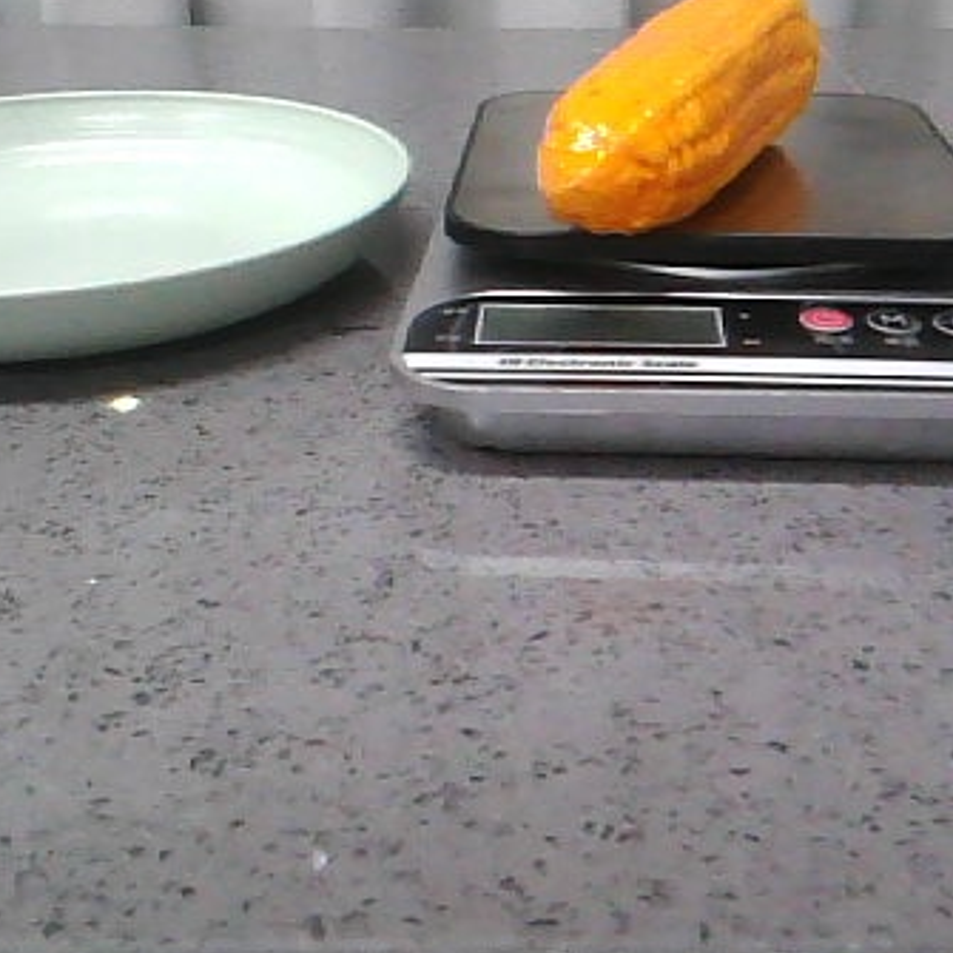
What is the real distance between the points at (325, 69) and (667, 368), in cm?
54.1
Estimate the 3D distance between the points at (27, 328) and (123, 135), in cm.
19.0
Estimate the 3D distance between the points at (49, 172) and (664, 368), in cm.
27.7
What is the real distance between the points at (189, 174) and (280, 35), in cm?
36.3
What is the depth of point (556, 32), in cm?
76.8
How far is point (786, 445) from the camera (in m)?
0.286
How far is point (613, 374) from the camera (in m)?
0.289
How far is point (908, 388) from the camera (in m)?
0.286
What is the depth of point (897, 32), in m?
0.816
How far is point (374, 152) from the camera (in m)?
0.439
